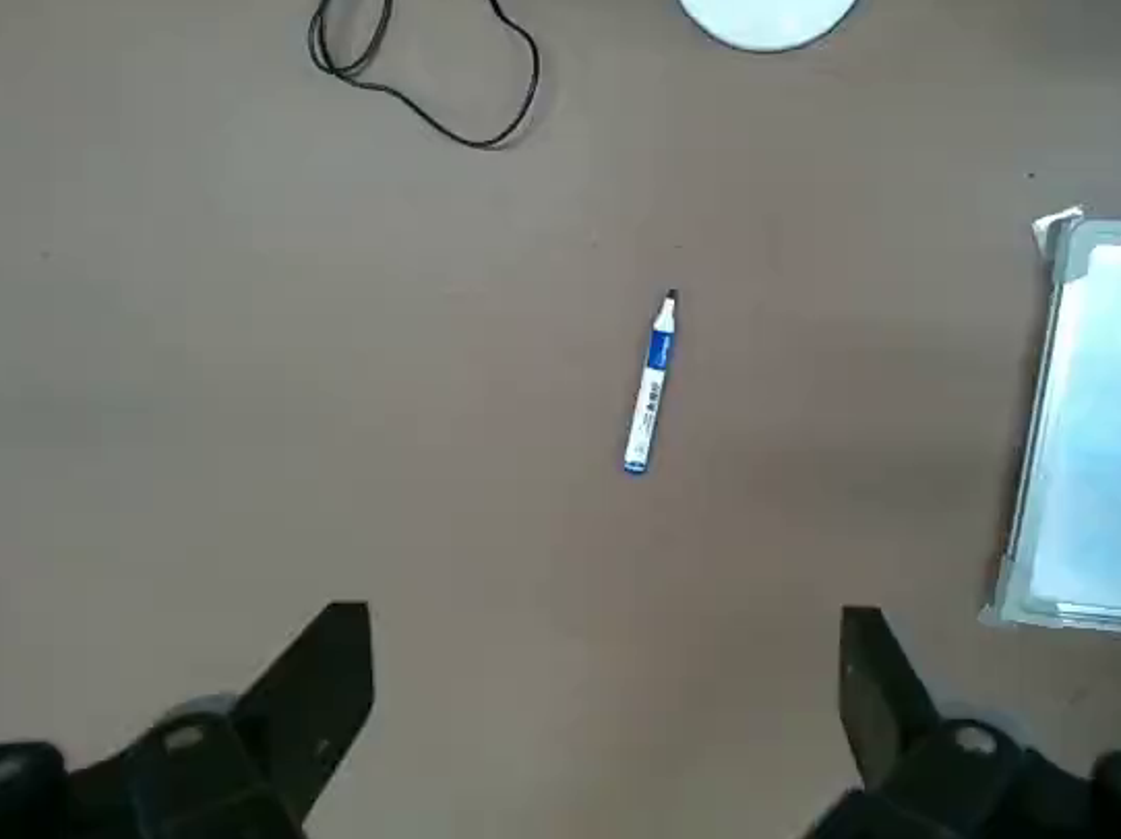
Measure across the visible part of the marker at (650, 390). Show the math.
Actual size ≈ 13.4 cm
Opposite edges: (633, 473), (671, 291)
Size in pixels = √((671 − 633)² + (473 − 291)²) = 186 px
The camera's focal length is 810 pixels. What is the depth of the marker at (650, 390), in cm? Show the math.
Distance from the camera = focal length × actual size / size in pixels = 810 × 13.4 / 186 = 58.4 cm
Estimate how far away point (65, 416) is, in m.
0.607
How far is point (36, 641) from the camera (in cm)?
62.9
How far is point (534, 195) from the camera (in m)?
0.574
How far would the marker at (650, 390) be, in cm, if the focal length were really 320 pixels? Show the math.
Distance from the camera = focal length × actual size / size in pixels = 320 × 13.4 / 186 = 23.1 cm
